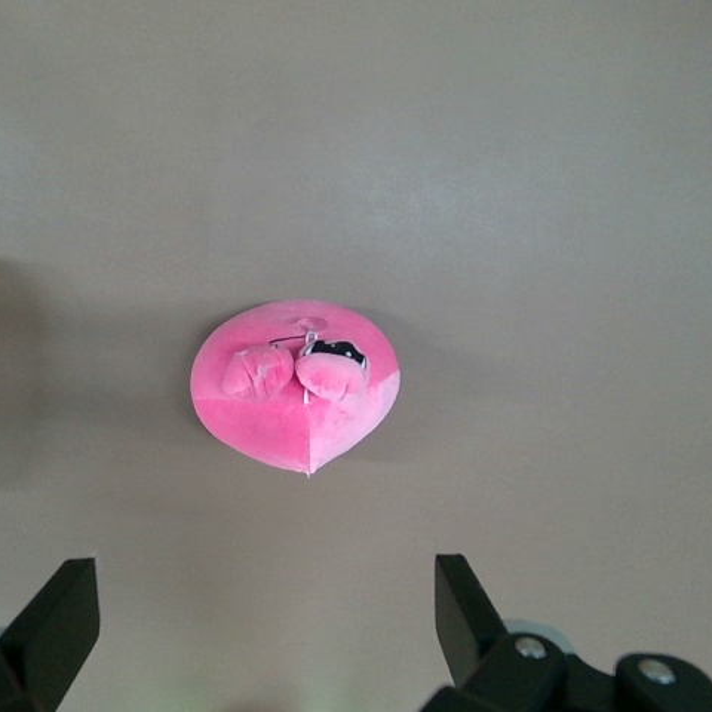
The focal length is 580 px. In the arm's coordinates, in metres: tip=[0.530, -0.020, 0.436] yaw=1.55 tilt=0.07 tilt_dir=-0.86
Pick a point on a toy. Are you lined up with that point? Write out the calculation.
Toy: pixel (297, 383)
Where the gripper would land: (305, 381)
Gap right in the picture ≈ -0.008 m
Gap up in the picture ≈ -0.006 m
Picture right, in the arm's axes = (cos(yaw), sin(yaw)) = (cos(1.55), sin(1.55)) = (0.021, 1.000)
Picture up, in the arm's axes = (-sin(yaw), cos(yaw)) = (-1.000, 0.021)
Move = gap right * picture right + gap up * picture up = -0.008 * (0.021, 1.000) + (-0.006) * (-1.000, 0.021) = (0.006, -0.008) m
Goal = tip + move = (0.530, -0.020) + (0.006, -0.008) = (0.536, -0.028) m
Distance to move = sqrt(0.006^2 + (-0.008)^2) = 0.010 m
Lined up (within 0.02 m)? 0.010 < 0.02, so yes
